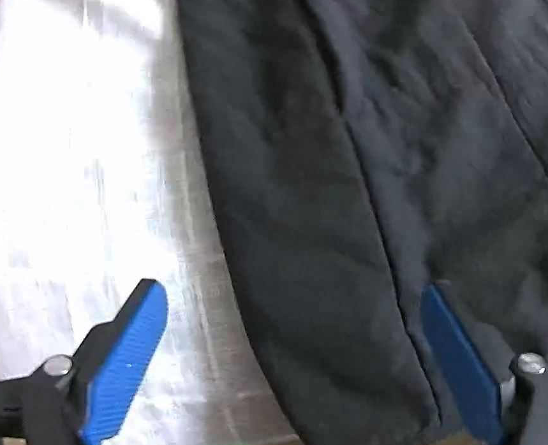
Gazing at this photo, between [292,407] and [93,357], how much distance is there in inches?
3.82

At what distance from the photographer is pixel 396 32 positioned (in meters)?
0.193

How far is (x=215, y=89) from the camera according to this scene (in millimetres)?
192

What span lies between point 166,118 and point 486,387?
20.4 centimetres

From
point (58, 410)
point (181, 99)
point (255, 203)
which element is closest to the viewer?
point (58, 410)

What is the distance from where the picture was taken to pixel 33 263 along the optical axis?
19.9cm

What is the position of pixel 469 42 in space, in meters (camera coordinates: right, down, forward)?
(0.113, -0.103, 0.188)

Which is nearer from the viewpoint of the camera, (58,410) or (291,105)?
(58,410)

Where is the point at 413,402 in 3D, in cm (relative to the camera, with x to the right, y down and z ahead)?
(5.3, 7.2, 13.6)

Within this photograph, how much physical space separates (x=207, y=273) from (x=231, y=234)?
35 mm

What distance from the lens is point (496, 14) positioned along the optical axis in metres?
0.193

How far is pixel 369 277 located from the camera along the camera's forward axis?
6.05 inches

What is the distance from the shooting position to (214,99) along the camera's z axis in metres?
0.189

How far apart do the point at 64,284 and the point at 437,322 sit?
19.1cm

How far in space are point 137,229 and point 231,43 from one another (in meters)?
0.114

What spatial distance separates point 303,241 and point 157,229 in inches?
3.25

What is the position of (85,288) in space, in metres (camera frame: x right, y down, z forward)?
(-0.104, 0.038, 0.196)

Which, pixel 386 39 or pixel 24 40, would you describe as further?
pixel 24 40

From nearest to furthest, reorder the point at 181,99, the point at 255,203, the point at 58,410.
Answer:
the point at 58,410 < the point at 255,203 < the point at 181,99

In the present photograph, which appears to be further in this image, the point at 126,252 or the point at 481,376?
the point at 126,252

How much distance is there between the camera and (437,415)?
13.3 centimetres

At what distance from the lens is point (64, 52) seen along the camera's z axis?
235 millimetres

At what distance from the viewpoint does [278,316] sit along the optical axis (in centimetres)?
15.9
